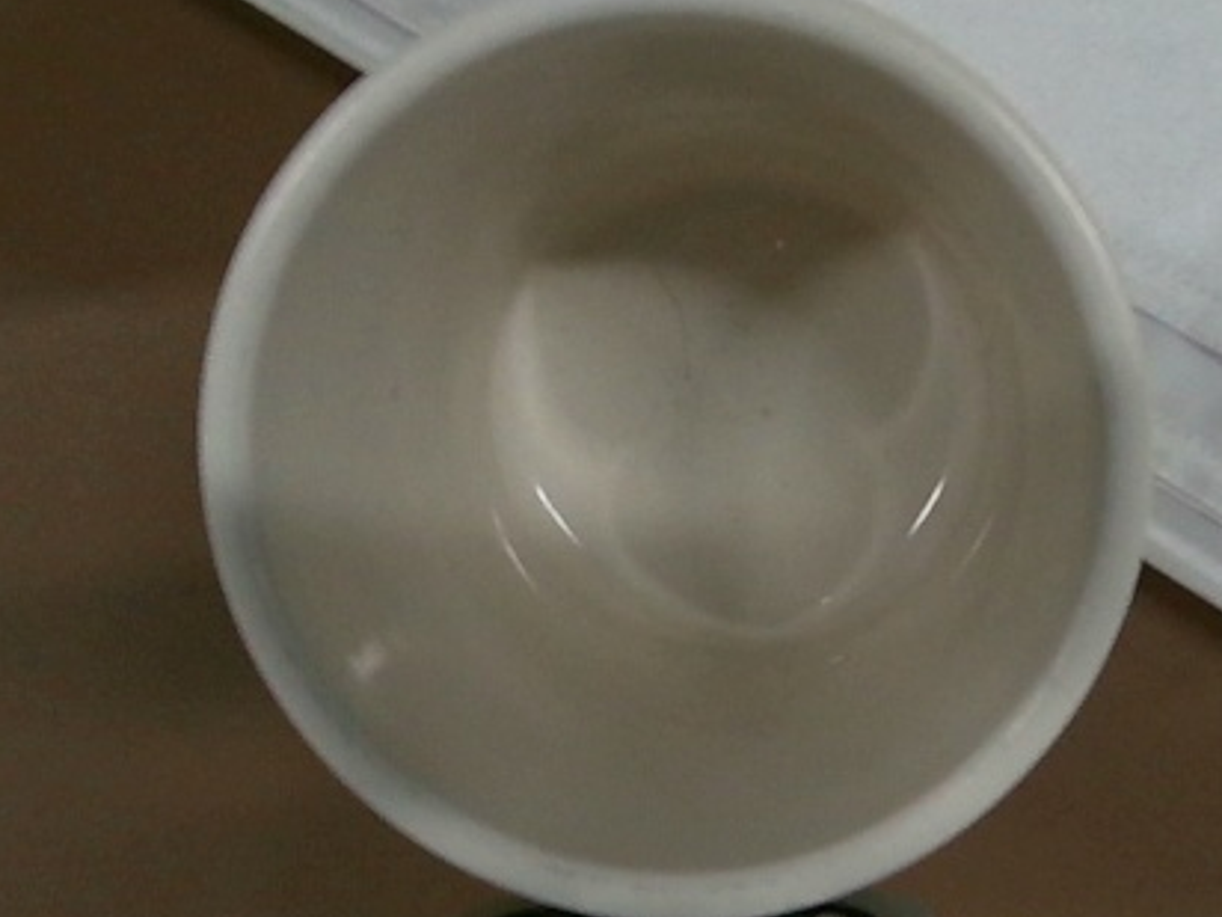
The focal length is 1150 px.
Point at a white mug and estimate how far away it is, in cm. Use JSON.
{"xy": [674, 449], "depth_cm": 19.3}
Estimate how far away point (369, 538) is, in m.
0.139
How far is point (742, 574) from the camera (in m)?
0.193
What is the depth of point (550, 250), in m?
0.183
